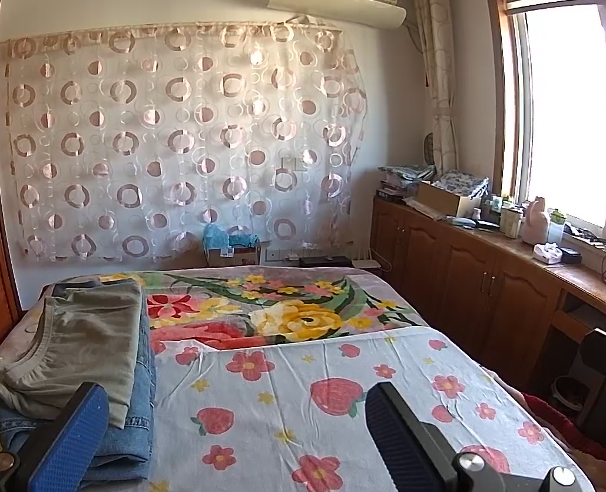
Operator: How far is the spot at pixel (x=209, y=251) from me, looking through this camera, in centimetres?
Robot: 202 centimetres
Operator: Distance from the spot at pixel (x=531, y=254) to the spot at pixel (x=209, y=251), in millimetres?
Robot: 1675 millimetres
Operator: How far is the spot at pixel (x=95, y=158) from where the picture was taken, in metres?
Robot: 1.75 metres
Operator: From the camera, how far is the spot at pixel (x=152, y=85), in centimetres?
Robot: 177 centimetres
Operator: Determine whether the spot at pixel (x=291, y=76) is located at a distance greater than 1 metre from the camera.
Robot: yes
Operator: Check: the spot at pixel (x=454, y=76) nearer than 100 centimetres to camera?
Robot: no
